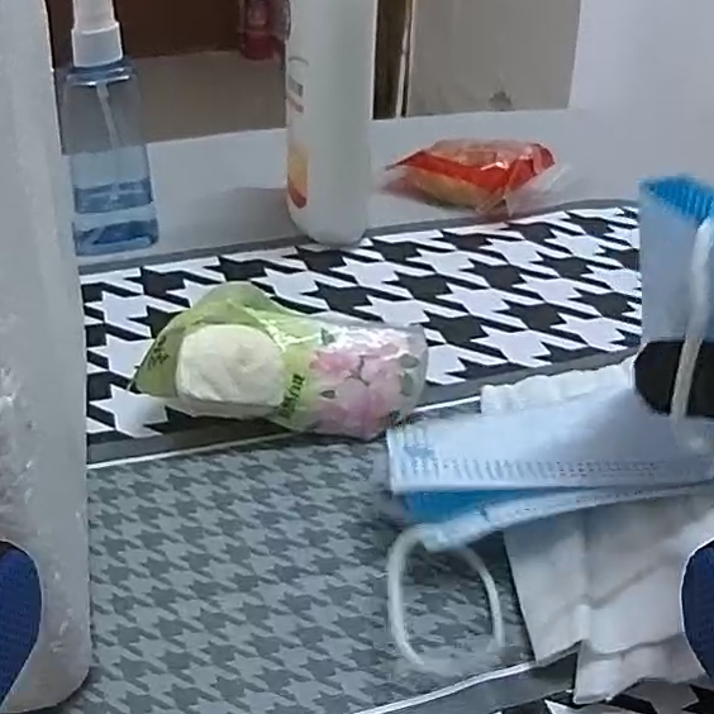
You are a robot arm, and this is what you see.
If you stood in front of the camera looking at it, would the white cloth located at (618, 603) be on your right?
no

If I want to set a napkin beside the blue mask on the side facing the spray bottle located at (108, 147), which side of the blue mask is that in the image, left or right?
left

To swap the places of the blue mask and the spray bottle located at (108, 147), which way in the image must the spray bottle located at (108, 147) move, left or right?
right

If the image were mistakenly rotated a full 360 degrees, which side of centre would the white cloth located at (618, 603) land on, right or left?
right

